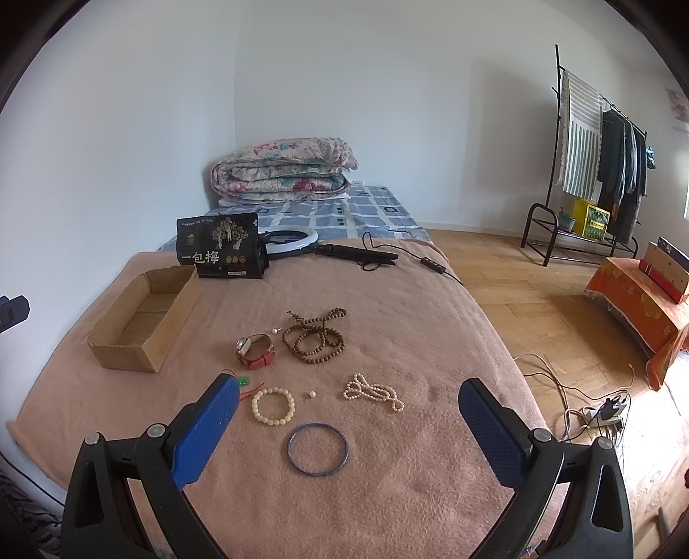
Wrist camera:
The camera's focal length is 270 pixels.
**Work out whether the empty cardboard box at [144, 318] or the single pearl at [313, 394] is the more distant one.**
The empty cardboard box

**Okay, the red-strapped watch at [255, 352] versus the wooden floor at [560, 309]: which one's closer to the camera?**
The red-strapped watch

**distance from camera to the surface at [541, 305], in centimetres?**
Approximately 107 centimeters

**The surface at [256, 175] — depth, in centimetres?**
Approximately 118 centimeters

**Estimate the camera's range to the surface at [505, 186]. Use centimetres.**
Approximately 166 centimeters

